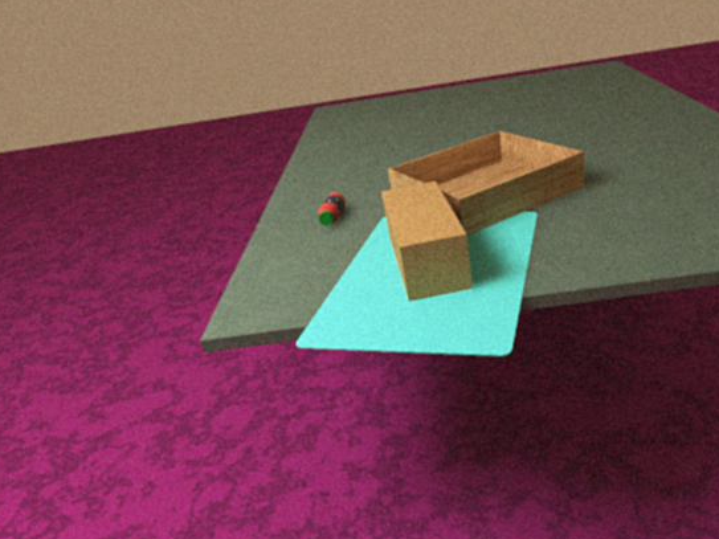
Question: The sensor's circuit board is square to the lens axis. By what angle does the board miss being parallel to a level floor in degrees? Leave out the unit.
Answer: 63

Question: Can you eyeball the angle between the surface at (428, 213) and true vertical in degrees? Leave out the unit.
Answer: 90

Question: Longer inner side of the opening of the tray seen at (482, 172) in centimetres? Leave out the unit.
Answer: 30.8

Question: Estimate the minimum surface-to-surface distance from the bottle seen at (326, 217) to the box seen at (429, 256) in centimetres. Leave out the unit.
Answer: 15.7

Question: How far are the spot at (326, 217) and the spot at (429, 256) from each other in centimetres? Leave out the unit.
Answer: 41.0

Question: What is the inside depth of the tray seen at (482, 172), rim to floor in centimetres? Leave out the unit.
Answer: 7.5

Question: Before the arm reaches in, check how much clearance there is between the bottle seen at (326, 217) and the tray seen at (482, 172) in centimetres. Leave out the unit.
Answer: 10.7

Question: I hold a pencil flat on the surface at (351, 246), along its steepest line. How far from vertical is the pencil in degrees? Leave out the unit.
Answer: 89

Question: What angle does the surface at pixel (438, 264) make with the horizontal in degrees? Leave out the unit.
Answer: 90

